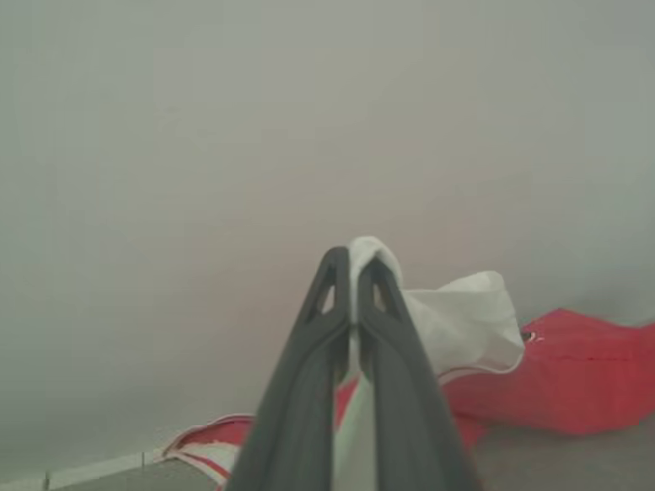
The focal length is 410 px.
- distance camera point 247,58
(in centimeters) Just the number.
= 28.5
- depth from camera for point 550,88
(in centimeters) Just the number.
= 35.5
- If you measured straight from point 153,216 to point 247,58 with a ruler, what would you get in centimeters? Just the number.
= 14.2
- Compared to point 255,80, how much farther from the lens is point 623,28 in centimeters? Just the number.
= 4.5
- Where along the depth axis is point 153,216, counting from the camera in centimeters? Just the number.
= 33.6
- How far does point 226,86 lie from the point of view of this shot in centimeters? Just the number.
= 29.2
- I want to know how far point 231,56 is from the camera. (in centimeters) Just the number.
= 28.1
